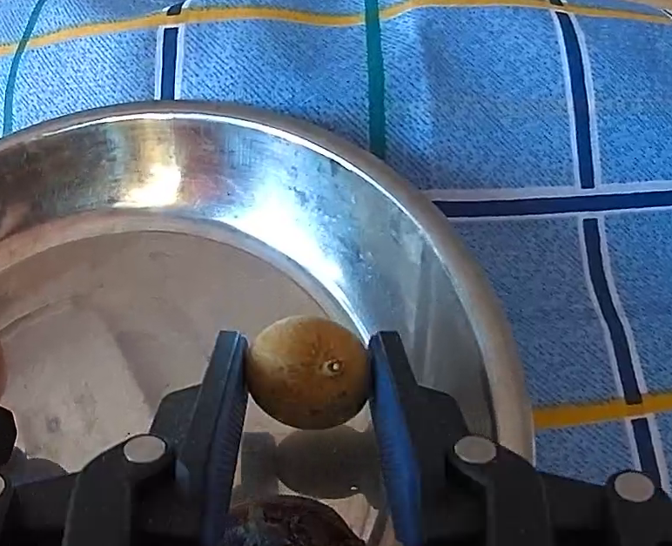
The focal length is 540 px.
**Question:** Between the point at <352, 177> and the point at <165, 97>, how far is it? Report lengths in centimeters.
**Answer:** 8.6 cm or so.

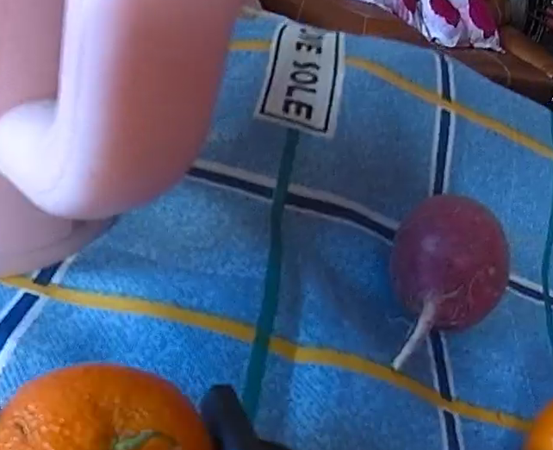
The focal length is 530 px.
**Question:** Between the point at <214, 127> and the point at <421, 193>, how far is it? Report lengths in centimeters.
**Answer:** 10.2 cm or so.

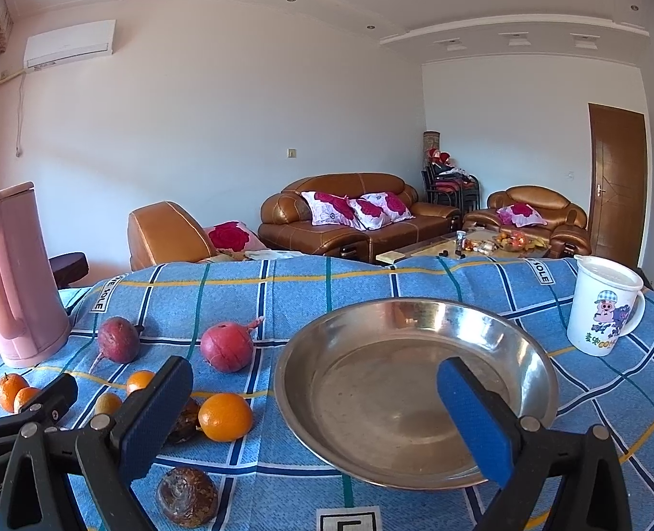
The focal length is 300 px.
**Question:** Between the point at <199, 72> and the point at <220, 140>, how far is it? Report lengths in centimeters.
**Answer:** 68.7 cm or so.

